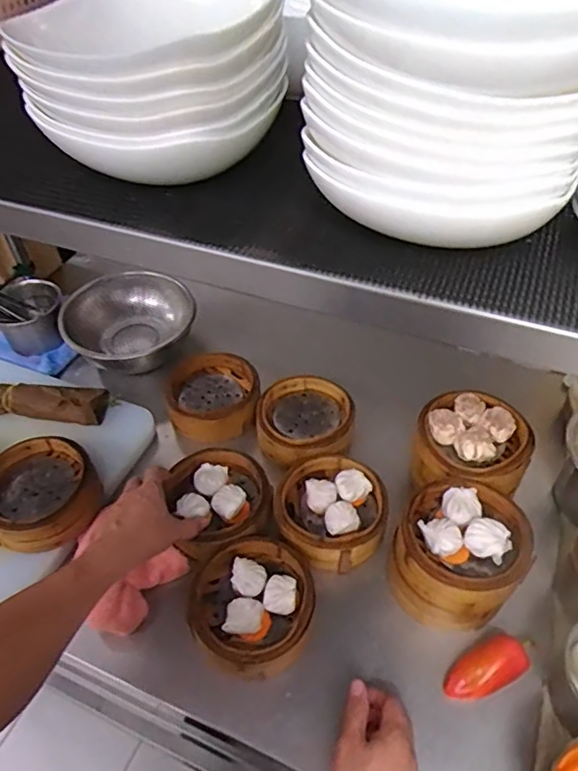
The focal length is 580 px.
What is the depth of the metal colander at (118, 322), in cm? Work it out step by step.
Endpoints: (57, 318), (195, 318)
Actual size ≈ 23.6 cm
Size in the image = 195 - 57 = 138 px
Depth = focal length · actual size / size in the image = 580 · 23.6 / 138 = 99.2 cm
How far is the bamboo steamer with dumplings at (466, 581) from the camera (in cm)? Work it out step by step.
Endpoints: (460, 482), (460, 629)
Actual size ≈ 17.6 cm
Size in the image = 629 - 482 = 147 px
Depth = focal length · actual size / size in the image = 580 · 17.6 / 147 = 69.4 cm
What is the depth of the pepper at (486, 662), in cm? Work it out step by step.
Endpoints: (443, 692), (525, 646)
Actual size ≈ 10.4 cm
Size in the image = √((525 - 443)² + (692 - 646)²) = 94 px
Depth = focal length · actual size / size in the image = 580 · 10.4 / 94 = 64.2 cm
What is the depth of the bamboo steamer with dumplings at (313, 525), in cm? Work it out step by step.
Endpoints: (338, 455), (338, 574)
Actual size ≈ 15.8 cm
Size in the image = 574 - 455 = 119 px
Depth = focal length · actual size / size in the image = 580 · 15.8 / 119 = 77.0 cm
